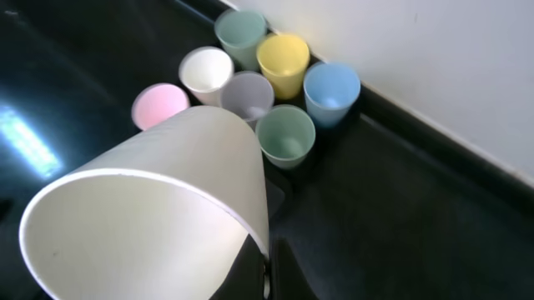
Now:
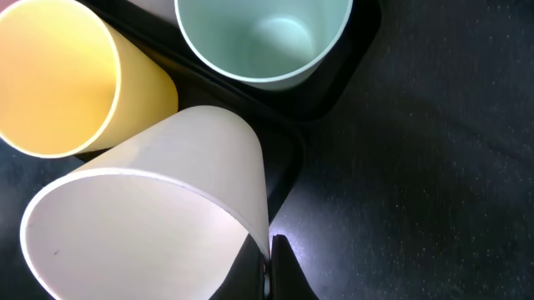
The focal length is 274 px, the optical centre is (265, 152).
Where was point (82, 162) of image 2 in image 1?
hidden
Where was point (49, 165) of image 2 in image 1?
hidden
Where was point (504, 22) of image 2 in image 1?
[382, 153]
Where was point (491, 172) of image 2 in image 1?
[378, 220]
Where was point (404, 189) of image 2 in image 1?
[336, 223]
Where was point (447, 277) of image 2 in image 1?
[356, 273]
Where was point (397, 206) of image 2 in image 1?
[333, 232]
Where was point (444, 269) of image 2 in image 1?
[354, 269]
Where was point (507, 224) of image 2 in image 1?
[385, 248]
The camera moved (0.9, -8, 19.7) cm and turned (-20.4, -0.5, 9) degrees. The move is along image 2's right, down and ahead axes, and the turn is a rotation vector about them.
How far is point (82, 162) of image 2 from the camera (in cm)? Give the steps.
In image 1: hidden, so can't triangulate
Depth ≈ 22.2 cm
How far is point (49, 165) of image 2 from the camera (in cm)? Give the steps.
In image 1: hidden, so can't triangulate
Depth ≈ 22.4 cm
